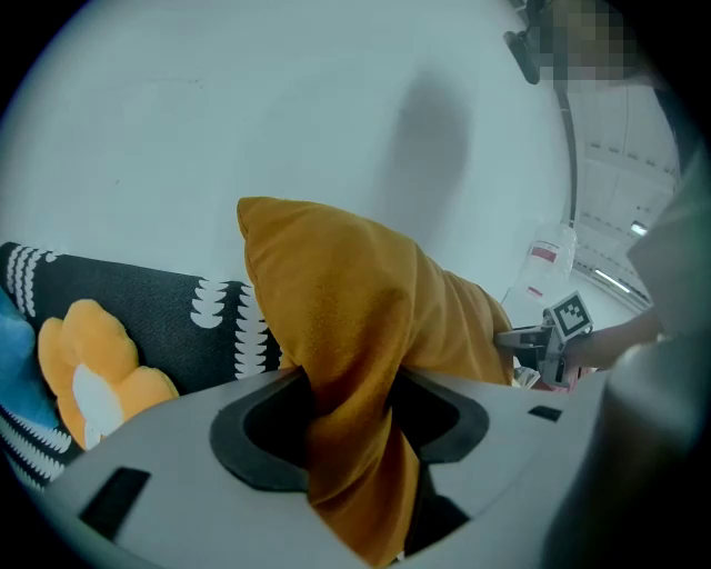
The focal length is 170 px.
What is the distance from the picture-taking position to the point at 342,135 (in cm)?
20.7

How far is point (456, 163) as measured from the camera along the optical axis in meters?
0.304

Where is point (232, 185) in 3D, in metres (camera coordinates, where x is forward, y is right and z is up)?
(0.181, -0.165, 0.138)

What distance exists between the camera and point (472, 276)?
0.512 metres

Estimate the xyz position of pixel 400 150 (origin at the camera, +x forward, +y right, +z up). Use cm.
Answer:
(25.0, 8.6, 24.5)

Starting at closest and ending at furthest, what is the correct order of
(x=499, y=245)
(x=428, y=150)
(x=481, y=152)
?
(x=428, y=150) < (x=481, y=152) < (x=499, y=245)

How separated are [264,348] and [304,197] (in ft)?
0.769

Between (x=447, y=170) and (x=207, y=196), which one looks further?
(x=447, y=170)

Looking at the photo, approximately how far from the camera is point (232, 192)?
0.185 m

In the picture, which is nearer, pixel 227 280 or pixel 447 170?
pixel 227 280

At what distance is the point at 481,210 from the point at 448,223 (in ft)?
0.550

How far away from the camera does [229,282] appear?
0.219 m

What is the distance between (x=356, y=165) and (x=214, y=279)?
28.5 centimetres

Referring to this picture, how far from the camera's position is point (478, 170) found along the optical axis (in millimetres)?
337

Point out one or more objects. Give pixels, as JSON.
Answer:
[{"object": "flower cushion", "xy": [93, 366]}]

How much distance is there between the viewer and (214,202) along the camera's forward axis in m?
0.179

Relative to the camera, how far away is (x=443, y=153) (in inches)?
11.13

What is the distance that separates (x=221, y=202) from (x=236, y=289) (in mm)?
126
